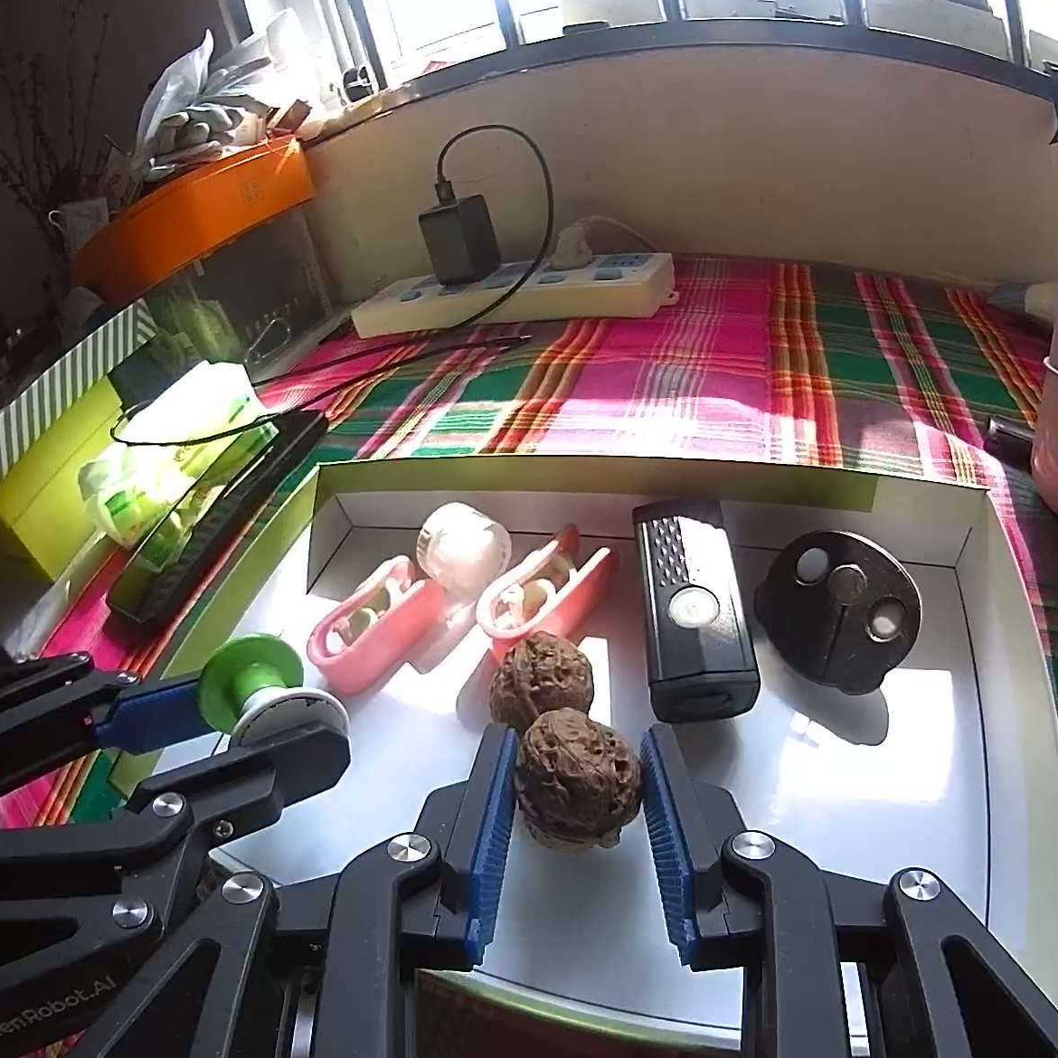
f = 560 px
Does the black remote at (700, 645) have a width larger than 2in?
no

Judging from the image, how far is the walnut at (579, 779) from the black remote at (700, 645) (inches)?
~2in

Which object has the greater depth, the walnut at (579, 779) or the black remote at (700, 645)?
the black remote

